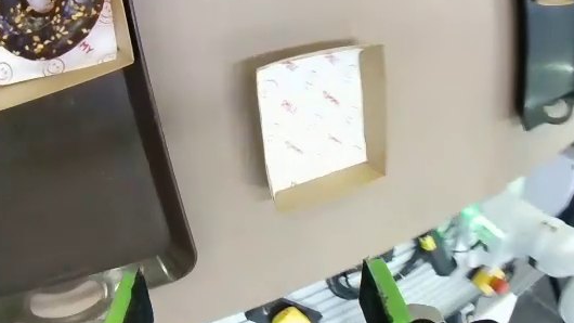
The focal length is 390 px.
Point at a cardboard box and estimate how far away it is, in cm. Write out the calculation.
Location: (322, 99)
Opposite edges: (317, 52), (335, 198)
Apparent size = √((335 - 317)² + (198 - 52)²) = 147 px
Actual size ≈ 14.7 cm
Distance from the camera = focal length × actual size / apparent size = 390 × 14.7 / 147 = 39.0 cm
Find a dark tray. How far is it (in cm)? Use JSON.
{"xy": [50, 191], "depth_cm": 30.2}
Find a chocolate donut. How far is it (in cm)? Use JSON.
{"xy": [34, 34], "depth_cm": 22.6}
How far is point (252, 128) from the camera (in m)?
0.359
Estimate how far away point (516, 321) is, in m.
2.960
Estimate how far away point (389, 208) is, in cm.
46.6
